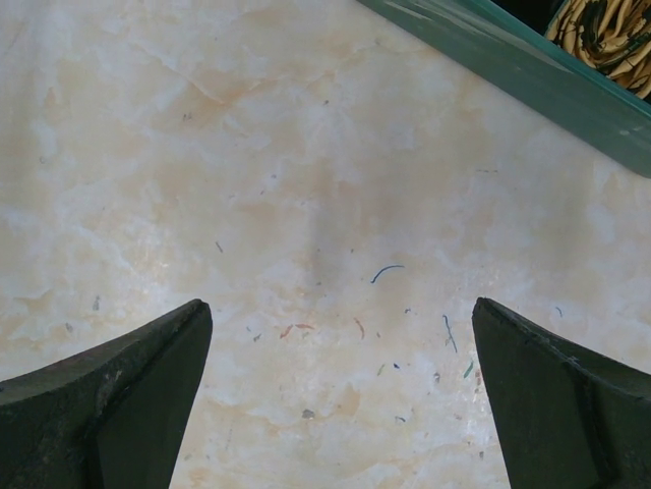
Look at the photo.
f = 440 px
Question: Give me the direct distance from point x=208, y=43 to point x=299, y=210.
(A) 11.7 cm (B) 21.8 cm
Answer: (A) 11.7 cm

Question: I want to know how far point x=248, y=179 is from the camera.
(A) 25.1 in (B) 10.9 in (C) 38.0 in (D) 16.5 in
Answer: (B) 10.9 in

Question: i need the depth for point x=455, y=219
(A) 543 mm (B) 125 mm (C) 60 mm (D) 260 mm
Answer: (D) 260 mm

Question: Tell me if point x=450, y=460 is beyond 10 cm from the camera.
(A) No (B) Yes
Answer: (B) Yes

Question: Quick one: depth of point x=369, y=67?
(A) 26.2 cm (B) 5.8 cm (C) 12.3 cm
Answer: (A) 26.2 cm

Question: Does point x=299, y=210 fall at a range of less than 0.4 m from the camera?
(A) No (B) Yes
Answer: (B) Yes

